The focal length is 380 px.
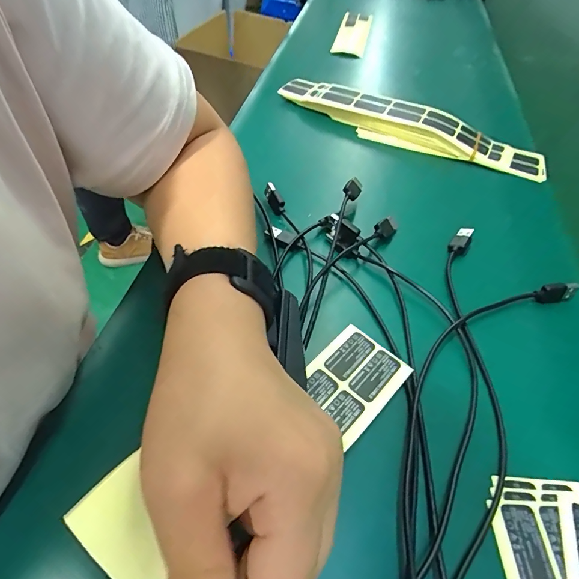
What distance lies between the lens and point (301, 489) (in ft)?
0.371

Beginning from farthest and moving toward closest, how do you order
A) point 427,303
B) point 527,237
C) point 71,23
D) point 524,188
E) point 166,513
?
point 527,237 > point 524,188 > point 427,303 > point 71,23 > point 166,513

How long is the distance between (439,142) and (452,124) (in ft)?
0.100

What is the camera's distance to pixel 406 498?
0.202 m

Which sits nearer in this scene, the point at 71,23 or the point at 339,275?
the point at 71,23

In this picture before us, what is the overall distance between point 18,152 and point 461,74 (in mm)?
657

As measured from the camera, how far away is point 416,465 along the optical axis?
0.212 metres

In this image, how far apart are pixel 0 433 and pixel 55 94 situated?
0.503 feet

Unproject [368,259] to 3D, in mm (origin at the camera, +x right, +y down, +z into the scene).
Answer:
(63, -24, 305)

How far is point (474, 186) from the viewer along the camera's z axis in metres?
0.443

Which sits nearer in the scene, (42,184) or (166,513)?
(166,513)

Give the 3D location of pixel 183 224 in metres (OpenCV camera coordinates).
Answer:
(-0.067, -0.041, 0.239)

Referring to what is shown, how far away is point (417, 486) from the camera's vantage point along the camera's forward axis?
0.206 metres

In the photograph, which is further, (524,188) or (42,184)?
(524,188)

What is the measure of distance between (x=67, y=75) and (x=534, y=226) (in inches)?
18.48

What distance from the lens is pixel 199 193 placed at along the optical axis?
0.240m

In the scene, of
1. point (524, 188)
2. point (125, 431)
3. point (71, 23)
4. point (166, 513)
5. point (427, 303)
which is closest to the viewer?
point (166, 513)

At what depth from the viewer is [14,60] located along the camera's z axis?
0.155 m

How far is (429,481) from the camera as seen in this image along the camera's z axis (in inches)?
8.14

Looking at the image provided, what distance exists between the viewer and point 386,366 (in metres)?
0.246

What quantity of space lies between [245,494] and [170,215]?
177mm

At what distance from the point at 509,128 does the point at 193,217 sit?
0.582m

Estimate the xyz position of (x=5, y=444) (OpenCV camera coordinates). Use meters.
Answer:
(-0.128, 0.070, 0.171)
